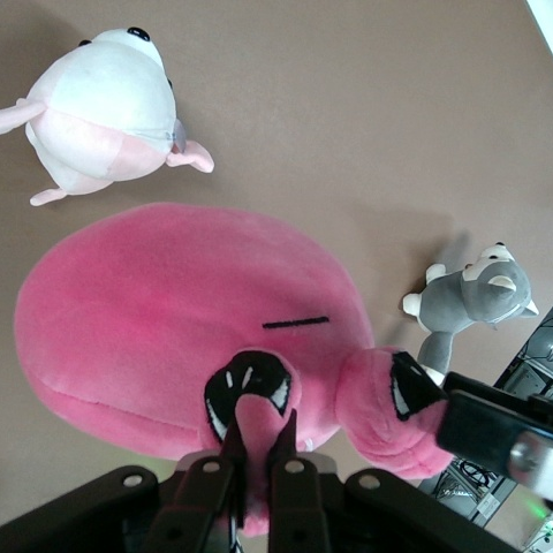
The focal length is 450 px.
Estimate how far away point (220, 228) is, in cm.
20.4
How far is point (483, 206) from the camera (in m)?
0.813
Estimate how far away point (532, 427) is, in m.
0.186
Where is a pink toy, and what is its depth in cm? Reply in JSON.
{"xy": [174, 319], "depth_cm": 18.6}
